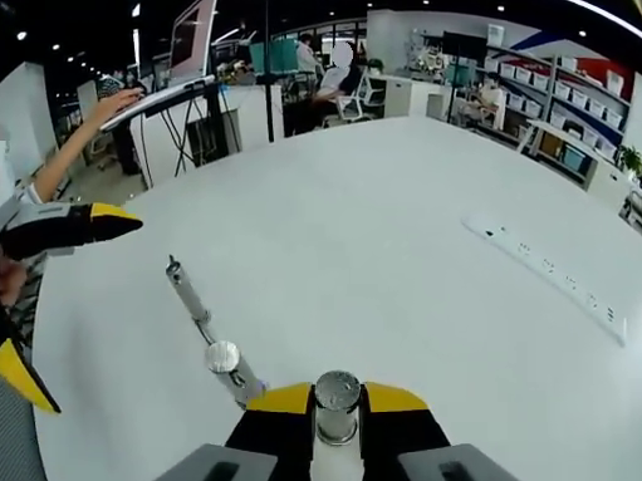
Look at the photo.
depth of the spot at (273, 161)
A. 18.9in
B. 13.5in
A
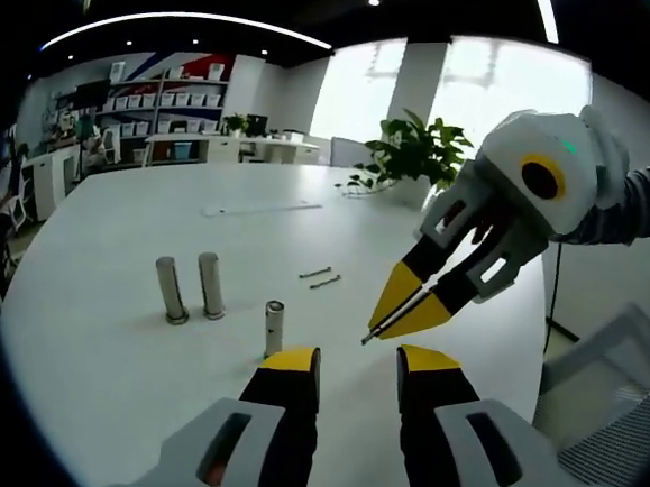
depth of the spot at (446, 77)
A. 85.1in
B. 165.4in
A
